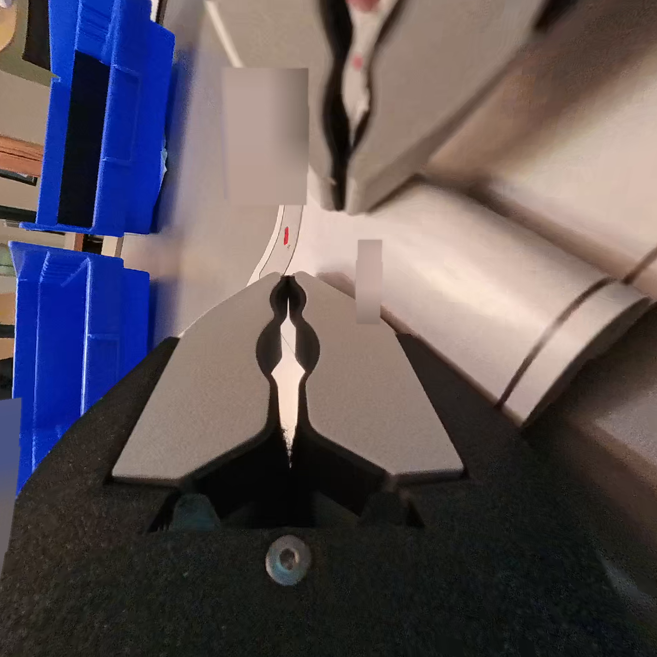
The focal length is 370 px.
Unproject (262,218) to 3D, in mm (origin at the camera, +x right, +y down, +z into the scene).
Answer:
(-35, -58, 186)

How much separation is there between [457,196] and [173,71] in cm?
38.4

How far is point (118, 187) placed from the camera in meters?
0.296

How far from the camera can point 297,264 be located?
0.516 feet

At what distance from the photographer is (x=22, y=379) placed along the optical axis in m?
0.459

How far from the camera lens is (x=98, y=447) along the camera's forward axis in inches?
2.62

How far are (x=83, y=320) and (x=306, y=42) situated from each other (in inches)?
21.95

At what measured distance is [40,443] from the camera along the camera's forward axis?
1.369 ft

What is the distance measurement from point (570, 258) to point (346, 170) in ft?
0.166

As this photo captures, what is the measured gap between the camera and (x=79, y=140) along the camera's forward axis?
37.9 cm

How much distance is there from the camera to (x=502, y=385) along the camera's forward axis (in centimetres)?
8.0

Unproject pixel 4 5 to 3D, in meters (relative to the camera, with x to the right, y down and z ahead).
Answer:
(-0.370, -0.370, 0.359)

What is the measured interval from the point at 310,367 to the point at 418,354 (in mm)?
30

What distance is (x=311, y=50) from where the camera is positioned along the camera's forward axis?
0.218ft

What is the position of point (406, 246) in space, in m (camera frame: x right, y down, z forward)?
(0.020, -0.022, 0.099)

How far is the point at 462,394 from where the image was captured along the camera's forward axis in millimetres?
83

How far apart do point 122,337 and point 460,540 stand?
0.301m
